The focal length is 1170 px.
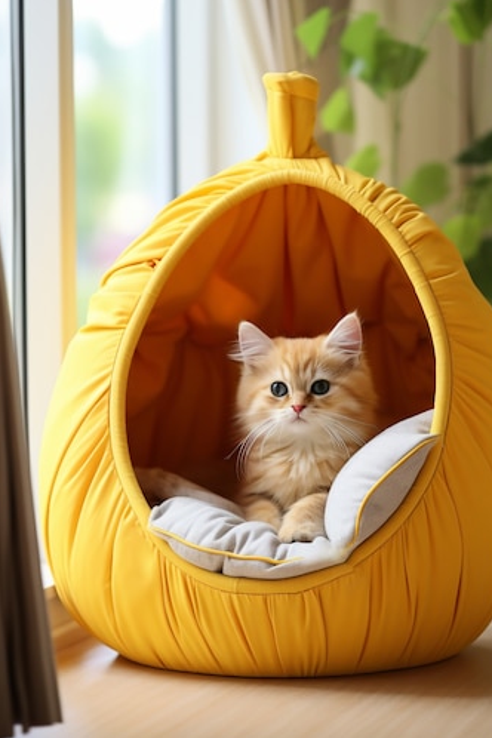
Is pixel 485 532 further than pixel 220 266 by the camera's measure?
No

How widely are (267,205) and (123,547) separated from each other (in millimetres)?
877

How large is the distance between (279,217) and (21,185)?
62 cm

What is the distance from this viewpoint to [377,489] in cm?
206

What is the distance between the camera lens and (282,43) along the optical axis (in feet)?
10.5

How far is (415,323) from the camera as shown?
268cm

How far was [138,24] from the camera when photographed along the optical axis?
140 inches

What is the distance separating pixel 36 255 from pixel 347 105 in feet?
3.50

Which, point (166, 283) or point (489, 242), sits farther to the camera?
point (489, 242)

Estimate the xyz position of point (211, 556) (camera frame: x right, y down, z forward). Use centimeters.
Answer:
(-6, 33, 209)

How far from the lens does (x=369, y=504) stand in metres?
2.06

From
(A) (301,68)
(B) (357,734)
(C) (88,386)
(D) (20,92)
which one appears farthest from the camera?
(A) (301,68)

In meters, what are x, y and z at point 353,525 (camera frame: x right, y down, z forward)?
(0.19, 0.28, 2.06)

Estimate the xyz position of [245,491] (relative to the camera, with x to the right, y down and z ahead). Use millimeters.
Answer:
(-1, 257, 2464)

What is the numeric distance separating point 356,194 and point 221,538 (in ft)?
2.46

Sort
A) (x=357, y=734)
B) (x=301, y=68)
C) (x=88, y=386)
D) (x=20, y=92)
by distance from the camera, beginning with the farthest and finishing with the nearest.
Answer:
(x=301, y=68), (x=20, y=92), (x=88, y=386), (x=357, y=734)

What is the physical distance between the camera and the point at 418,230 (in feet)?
7.58

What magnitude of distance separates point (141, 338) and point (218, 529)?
0.61 meters

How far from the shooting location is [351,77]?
156 inches

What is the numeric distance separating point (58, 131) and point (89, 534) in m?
0.98

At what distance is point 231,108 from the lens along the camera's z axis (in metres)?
3.68

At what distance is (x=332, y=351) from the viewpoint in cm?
240

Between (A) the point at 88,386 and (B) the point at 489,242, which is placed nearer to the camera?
(A) the point at 88,386
